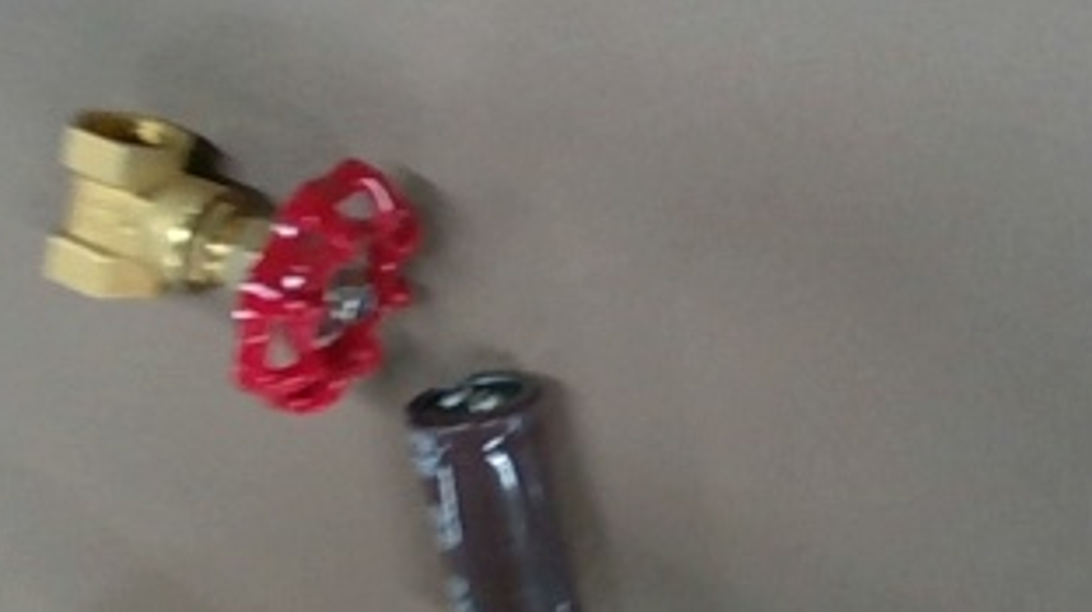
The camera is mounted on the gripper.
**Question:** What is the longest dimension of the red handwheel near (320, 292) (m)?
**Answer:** 0.048m.

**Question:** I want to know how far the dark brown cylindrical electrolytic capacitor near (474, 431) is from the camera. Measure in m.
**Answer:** 0.276m.

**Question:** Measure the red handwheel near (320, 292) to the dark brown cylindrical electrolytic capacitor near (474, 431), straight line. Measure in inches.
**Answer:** 1.8in.

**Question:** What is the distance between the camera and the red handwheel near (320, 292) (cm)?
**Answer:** 25.2cm.

